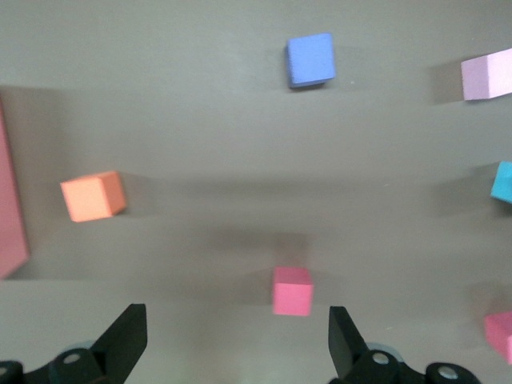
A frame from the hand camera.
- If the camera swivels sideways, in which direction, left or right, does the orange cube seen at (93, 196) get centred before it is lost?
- Left
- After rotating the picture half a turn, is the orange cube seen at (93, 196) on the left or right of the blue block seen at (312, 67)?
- Right
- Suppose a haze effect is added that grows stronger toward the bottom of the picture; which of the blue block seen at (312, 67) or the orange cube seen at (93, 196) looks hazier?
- The orange cube
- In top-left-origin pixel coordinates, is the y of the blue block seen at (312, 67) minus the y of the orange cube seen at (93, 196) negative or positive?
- Negative
